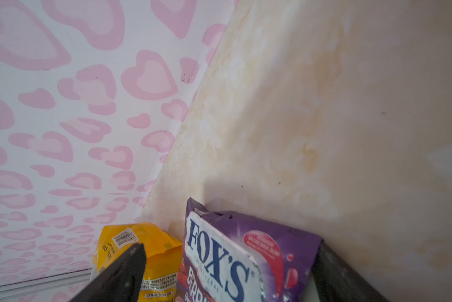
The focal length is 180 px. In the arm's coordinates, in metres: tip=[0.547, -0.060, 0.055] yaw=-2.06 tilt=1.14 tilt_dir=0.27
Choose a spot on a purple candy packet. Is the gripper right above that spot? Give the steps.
Purple candy packet: pixel (222, 267)
Spot straight below the gripper: (249, 249)
Error right in the picture ≈ -0.022 m
Error up in the picture ≈ -0.014 m
Picture right, in the arm's axes = (cos(yaw), sin(yaw)) = (cos(-2.06), sin(-2.06)) = (-0.470, -0.883)
Picture up, in the arm's axes = (-sin(yaw), cos(yaw)) = (0.883, -0.470)
Move = error right · picture right + error up · picture up = -0.022 · (-0.470, -0.883) + (-0.014) · (0.883, -0.470) = (-0.002, 0.026) m
Goal = tip + move = (0.547, -0.060) + (-0.002, 0.026) = (0.545, -0.034) m
Distance to move = √((-0.002)² + 0.026²) = 0.026 m
Lined up (within 0.02 m)? 0.026 ≥ 0.02, so no
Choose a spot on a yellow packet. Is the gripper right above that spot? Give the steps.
Yellow packet: pixel (159, 248)
Spot straight below the gripper: (249, 249)
Error right in the picture ≈ -0.159 m
Error up in the picture ≈ -0.028 m
Picture right, in the arm's axes = (cos(yaw), sin(yaw)) = (cos(-2.06), sin(-2.06)) = (-0.470, -0.883)
Picture up, in the arm's axes = (-sin(yaw), cos(yaw)) = (0.883, -0.470)
Move = error right · picture right + error up · picture up = -0.159 · (-0.470, -0.883) + (-0.028) · (0.883, -0.470) = (0.050, 0.154) m
Goal = tip + move = (0.547, -0.060) + (0.050, 0.154) = (0.597, 0.094) m
Distance to move = √(0.050² + 0.154²) = 0.162 m
Lined up (within 0.02 m)? 0.162 ≥ 0.02, so no
